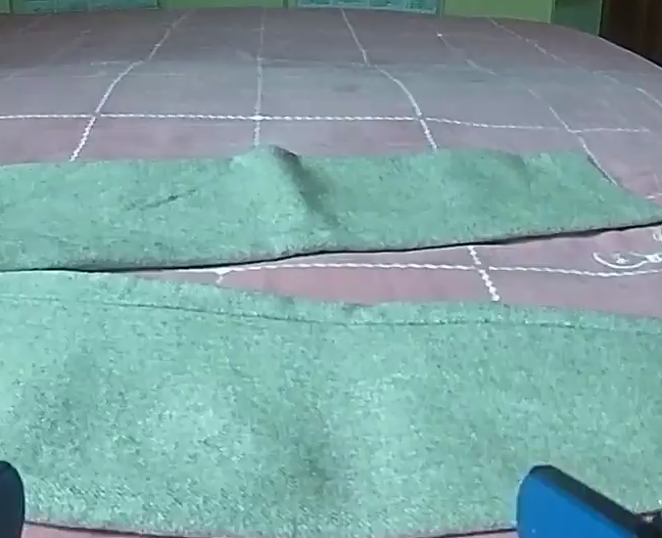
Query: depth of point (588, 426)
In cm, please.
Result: Roughly 31.4 cm from the viewpoint.
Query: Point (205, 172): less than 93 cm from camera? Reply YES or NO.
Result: YES
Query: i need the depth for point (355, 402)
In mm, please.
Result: Maybe 317 mm.
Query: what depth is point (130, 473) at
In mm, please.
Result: Around 267 mm.
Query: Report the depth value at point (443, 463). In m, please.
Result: I'd estimate 0.287 m.
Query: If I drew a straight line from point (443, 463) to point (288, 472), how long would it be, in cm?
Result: Roughly 6.0 cm.
